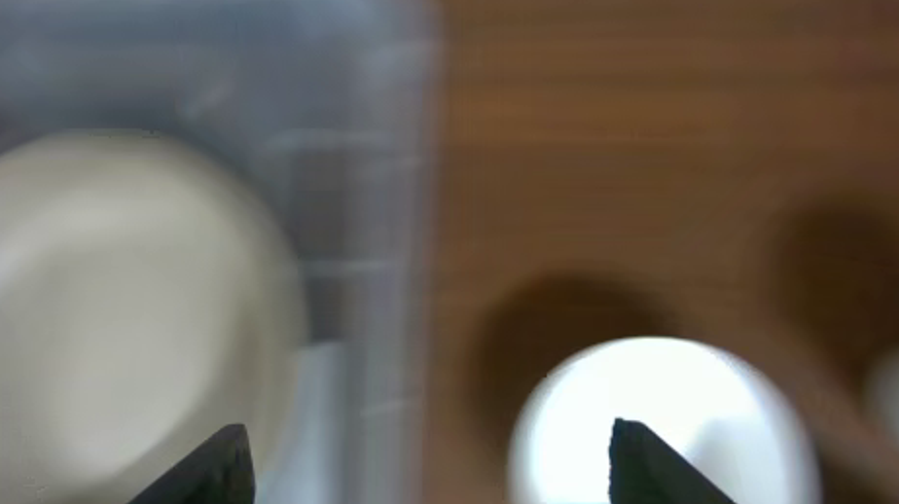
How much reach is still needed along the approach axis to get level with the white bowl at 74,327? (in cm) -> Approximately 19.3 centimetres
Looking at the image, how far left or right of the fingertips is the white bowl at 74,327? (in cm) -> Left 17.3 centimetres
